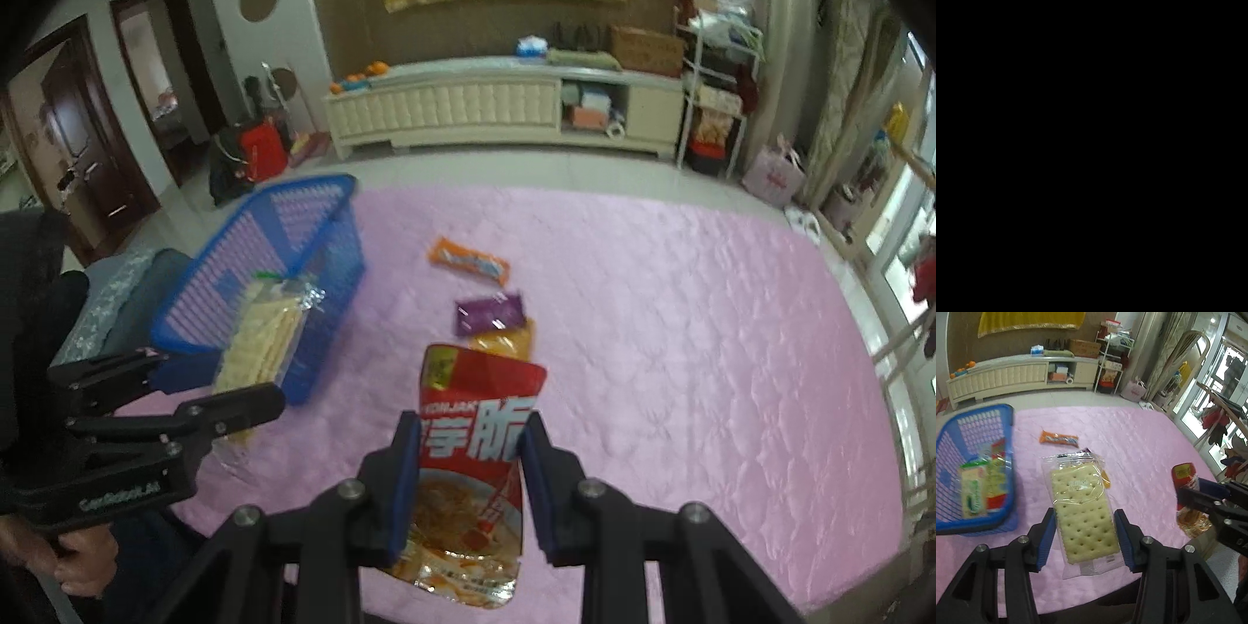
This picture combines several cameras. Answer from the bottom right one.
camera-to-orange snack bar at (1058, 438) distance	39 cm.
the spot at (1162, 510) depth estimate	35 cm.
lens-to-spot at (978, 537) distance	20 cm.
sensor-to-spot at (1195, 424) distance	158 cm.
sensor-to-spot at (1001, 578) distance	17 cm.
range to the spot at (1059, 498)	11 cm.
Euclidean the spot at (1162, 510)–the spot at (1001, 578)	40 cm.
estimated depth of the spot at (1202, 485)	14 cm.
